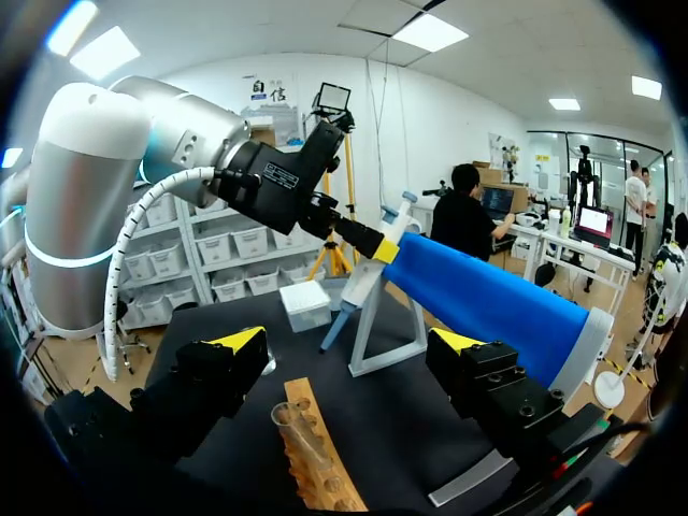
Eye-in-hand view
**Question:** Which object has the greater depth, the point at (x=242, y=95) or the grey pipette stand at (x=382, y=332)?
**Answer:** The more distant is the point at (x=242, y=95).

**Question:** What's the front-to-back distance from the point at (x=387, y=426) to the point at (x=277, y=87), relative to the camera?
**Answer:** I'd say 1565 mm.

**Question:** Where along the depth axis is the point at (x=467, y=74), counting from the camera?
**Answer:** 2196 mm from the camera.

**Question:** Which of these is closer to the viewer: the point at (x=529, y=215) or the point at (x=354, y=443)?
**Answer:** The point at (x=354, y=443).

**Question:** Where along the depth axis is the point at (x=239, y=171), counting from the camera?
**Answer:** 164 mm.

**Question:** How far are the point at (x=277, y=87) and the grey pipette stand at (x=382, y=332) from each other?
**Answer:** Approximately 2450 mm.

